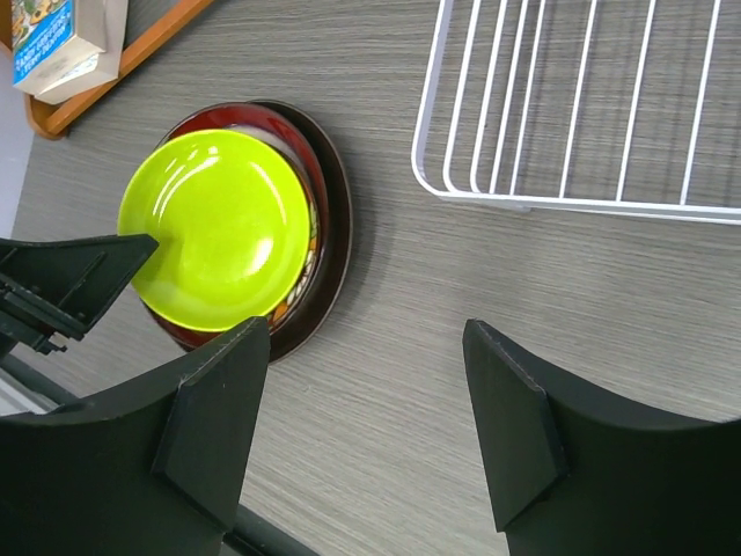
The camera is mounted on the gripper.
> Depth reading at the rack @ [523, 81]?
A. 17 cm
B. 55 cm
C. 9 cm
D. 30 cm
D
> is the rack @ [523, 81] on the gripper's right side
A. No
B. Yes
B
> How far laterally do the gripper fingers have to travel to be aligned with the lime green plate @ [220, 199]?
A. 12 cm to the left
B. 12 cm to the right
A
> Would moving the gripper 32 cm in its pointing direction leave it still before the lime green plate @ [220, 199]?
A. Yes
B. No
B
